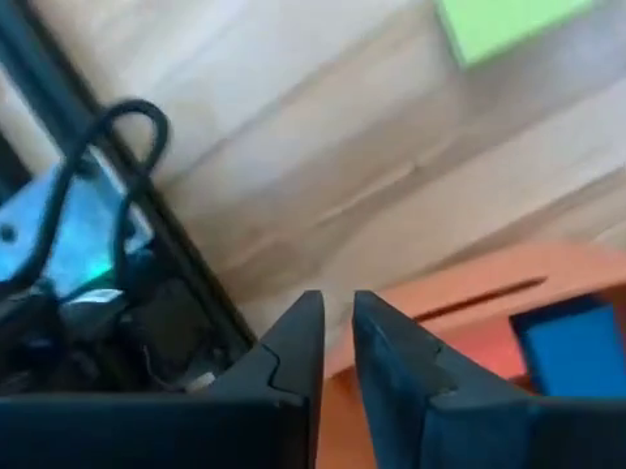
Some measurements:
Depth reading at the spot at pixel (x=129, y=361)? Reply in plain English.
14 cm.
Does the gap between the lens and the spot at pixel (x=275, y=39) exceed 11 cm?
Yes
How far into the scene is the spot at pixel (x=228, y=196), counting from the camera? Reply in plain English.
Maybe 20 cm.
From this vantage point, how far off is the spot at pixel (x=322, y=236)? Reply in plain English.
Looks like 20 cm.
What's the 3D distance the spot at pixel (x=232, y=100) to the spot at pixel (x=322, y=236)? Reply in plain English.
About 7 cm apart.
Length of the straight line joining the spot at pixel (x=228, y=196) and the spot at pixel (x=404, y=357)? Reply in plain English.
About 15 cm, straight-line.
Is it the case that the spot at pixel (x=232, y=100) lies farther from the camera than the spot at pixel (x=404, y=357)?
Yes
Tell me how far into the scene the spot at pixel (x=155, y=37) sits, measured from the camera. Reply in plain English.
It's 19 cm away.
